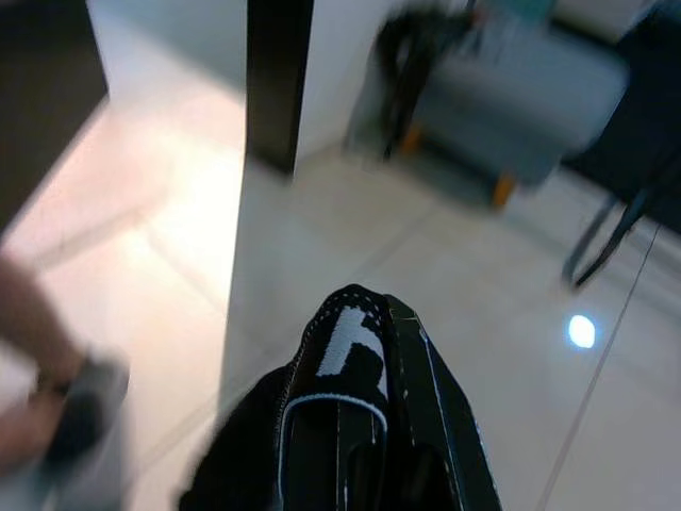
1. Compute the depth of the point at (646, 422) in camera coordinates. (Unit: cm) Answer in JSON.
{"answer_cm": 92.2}
